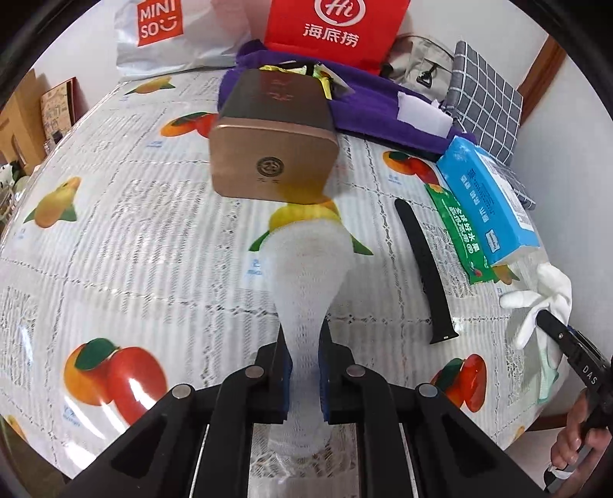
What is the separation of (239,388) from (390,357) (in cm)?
10.8

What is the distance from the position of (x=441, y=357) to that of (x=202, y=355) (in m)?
0.16

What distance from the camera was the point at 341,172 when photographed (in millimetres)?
206

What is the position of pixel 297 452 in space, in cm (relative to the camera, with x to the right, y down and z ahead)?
(-0.3, 9.4, 9.2)

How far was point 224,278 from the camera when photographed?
5.41 inches

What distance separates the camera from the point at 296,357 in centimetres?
8.8

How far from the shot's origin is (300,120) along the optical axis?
0.414 ft

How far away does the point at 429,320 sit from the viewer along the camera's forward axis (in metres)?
0.16

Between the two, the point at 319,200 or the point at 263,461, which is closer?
the point at 263,461

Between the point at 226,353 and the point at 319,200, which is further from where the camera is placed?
the point at 319,200

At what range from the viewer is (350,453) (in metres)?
0.11

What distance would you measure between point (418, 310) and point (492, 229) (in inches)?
5.60

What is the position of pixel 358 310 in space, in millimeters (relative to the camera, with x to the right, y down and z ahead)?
(36, 29, 148)

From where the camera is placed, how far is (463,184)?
0.22m

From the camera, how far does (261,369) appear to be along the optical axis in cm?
7.8

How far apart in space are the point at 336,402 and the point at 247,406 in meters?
0.03

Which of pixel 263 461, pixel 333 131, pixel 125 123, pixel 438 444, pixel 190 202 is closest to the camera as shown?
pixel 438 444

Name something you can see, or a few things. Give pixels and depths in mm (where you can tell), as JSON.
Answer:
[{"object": "gold-ended dark box", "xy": [273, 133], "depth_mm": 120}, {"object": "fruit-print tablecloth", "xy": [134, 237], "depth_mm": 133}, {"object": "green packet", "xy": [459, 233], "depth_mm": 208}, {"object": "white mesh foam sleeve", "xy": [308, 268]}, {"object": "black strap", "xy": [425, 268], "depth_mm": 175}]
